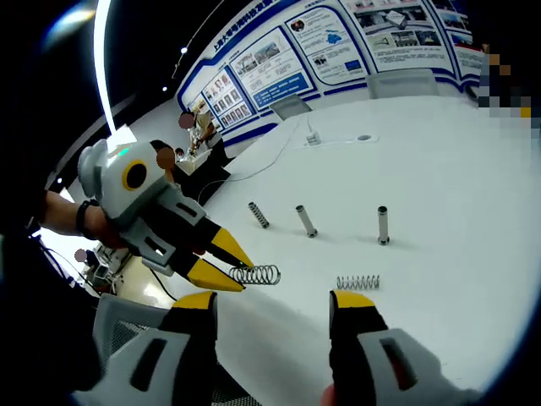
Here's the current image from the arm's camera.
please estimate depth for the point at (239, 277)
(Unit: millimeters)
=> 158 millimeters
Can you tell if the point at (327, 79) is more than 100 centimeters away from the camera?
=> yes
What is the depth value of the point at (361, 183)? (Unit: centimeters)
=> 30.8 centimeters
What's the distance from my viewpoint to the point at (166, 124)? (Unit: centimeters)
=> 361.9 centimeters
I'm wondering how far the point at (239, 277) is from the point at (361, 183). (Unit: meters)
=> 0.275 meters
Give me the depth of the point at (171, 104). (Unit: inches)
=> 140.5 inches
